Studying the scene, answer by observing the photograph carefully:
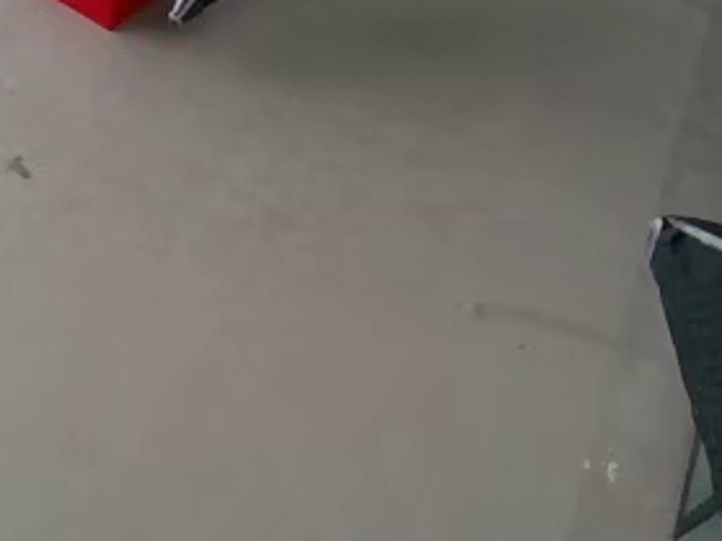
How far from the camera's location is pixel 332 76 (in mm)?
302

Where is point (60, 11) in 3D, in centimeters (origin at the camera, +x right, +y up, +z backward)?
(-9.0, 7.9, -29.6)

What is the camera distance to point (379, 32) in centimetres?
32.0

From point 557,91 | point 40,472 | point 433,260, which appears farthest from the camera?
point 557,91

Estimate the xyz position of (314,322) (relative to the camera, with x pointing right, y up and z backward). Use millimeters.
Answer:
(-11, -12, -243)

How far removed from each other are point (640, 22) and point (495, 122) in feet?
0.278

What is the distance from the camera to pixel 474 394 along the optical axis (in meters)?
0.241

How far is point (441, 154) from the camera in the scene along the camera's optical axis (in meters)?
0.290

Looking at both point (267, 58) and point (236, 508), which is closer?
point (236, 508)

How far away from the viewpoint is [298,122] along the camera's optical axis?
286 millimetres

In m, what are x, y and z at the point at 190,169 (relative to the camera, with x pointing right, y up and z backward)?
(-0.045, 0.027, -0.266)

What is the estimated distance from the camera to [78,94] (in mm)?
275

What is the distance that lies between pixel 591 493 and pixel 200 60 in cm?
15.8

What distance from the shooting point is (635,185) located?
0.300 metres

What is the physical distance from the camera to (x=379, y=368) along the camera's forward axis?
0.784ft

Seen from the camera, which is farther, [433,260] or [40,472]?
[433,260]

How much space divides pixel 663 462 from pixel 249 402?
9.4 centimetres

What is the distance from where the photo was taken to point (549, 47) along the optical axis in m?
0.334

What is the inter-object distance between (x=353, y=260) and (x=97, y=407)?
7.7 centimetres

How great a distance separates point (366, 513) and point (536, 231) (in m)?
0.099

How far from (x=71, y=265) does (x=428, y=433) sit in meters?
0.091

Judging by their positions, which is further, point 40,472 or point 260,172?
point 260,172

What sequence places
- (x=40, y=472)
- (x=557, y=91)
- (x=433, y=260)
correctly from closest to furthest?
(x=40, y=472) < (x=433, y=260) < (x=557, y=91)
